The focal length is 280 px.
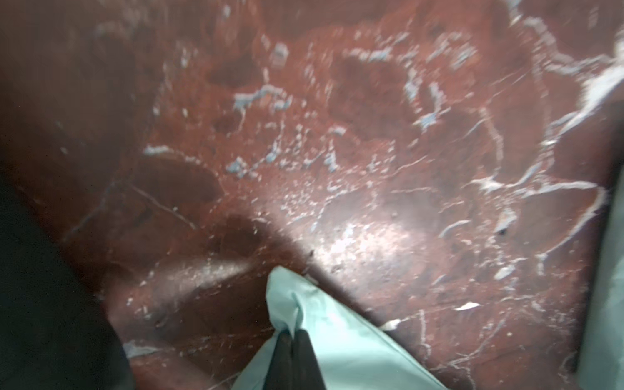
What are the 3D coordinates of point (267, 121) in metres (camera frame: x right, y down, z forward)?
(-0.016, -0.025, 0.100)

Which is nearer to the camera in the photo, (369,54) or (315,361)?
(315,361)

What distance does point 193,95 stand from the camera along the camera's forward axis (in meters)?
0.089

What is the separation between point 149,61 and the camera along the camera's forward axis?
82 millimetres

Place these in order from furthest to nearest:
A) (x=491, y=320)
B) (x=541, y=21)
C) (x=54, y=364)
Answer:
(x=491, y=320)
(x=541, y=21)
(x=54, y=364)

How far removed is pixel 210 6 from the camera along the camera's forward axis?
8.3 centimetres

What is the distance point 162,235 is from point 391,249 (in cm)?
9.9

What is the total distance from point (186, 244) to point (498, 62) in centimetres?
14.8

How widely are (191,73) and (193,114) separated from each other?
12 millimetres

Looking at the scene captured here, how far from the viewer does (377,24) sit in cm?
10.2

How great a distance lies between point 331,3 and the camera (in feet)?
0.311

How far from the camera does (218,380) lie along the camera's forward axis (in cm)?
12.7

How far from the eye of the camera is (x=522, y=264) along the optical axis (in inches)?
6.75

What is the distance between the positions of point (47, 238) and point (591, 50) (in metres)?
0.234

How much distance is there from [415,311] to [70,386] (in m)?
0.145

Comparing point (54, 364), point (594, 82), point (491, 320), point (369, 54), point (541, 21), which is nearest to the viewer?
point (54, 364)

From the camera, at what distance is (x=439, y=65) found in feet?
0.380

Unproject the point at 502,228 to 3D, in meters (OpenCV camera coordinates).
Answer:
(0.100, 0.016, 0.157)

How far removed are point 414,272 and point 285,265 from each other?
2.66 inches

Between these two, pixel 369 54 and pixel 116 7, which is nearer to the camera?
pixel 116 7

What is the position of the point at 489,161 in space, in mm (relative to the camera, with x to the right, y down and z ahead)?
(85, -16, 140)

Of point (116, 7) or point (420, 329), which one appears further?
point (420, 329)

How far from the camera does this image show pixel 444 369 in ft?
0.583
